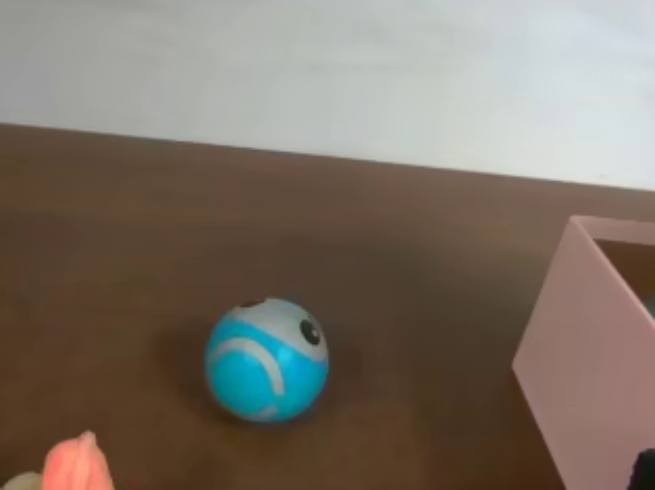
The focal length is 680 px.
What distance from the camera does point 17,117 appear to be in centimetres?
58.8

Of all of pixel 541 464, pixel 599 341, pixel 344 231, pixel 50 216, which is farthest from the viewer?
pixel 344 231

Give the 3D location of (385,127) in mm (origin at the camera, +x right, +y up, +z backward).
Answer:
(53, 108, -622)

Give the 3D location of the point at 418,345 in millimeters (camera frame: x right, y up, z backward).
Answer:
(54, -60, -402)

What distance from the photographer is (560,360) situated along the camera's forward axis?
0.34 metres

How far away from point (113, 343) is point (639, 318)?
26.0cm

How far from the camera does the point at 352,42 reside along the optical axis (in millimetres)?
581

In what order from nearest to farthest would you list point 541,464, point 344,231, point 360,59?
point 541,464
point 344,231
point 360,59

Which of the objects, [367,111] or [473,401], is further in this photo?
[367,111]

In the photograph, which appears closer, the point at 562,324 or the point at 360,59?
the point at 562,324

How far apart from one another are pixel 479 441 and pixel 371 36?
1.205 ft

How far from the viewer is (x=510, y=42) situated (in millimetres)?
592

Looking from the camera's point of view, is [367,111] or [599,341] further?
[367,111]

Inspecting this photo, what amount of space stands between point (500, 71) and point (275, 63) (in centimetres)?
19.9

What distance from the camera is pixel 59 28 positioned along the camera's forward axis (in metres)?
0.55

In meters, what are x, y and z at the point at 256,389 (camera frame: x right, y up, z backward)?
(-0.031, -0.064, -0.298)

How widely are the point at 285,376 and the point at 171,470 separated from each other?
6.6cm

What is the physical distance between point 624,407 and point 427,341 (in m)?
0.14

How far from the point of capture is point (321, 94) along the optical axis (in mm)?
602

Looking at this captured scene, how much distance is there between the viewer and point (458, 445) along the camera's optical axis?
338mm

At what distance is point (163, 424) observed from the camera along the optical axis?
1.050ft

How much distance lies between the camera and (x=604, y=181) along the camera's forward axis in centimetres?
67.0

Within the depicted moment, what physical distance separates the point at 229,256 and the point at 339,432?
6.53 inches
